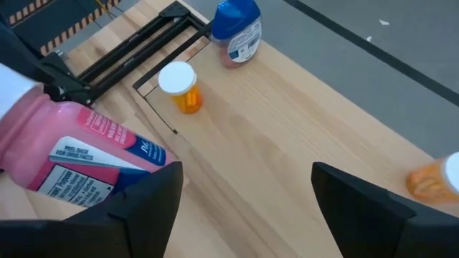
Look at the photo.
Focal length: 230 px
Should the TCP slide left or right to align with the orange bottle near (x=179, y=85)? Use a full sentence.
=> To line up with the orange bottle near (x=179, y=85), the gripper must shift left.
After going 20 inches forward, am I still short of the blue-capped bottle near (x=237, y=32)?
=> no
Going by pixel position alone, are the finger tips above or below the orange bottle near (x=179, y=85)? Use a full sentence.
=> In the picture, the finger tips are below the orange bottle near (x=179, y=85).
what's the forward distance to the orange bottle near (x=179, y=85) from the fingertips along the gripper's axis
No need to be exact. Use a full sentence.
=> To be level with the orange bottle near (x=179, y=85), the gripper must still advance 18 centimetres.
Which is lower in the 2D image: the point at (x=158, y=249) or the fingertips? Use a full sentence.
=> The point at (x=158, y=249) is lower in the 2D image.
